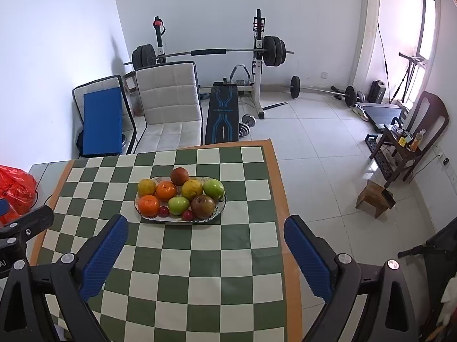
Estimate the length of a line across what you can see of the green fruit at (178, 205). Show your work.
Real size ≈ 5.6 cm
Edge pixels: (168, 205), (188, 205)
Size in pixels = 188 - 168 = 20 px
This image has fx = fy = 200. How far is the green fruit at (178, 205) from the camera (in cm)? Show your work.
Depth = focal length · real size / size in pixels = 200 · 5.6 / 20 = 56.0 cm
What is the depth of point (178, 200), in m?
0.526
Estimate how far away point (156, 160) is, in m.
0.702
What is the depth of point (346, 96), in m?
2.061
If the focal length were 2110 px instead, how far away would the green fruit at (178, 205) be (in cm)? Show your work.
Depth = focal length · real size / size in pixels = 2110 · 5.6 / 20 = 590.8 cm
